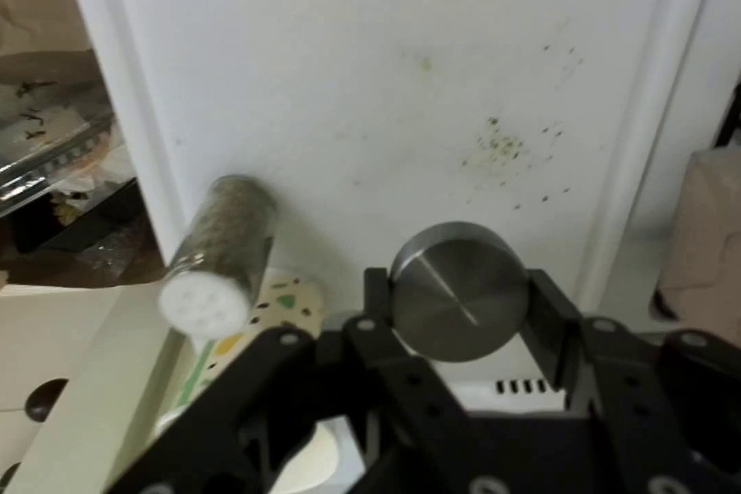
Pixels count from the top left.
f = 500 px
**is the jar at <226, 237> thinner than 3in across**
yes

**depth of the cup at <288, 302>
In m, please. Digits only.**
0.296

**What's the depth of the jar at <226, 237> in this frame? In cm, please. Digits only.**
23.4

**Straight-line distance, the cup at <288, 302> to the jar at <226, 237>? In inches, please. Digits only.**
2.9

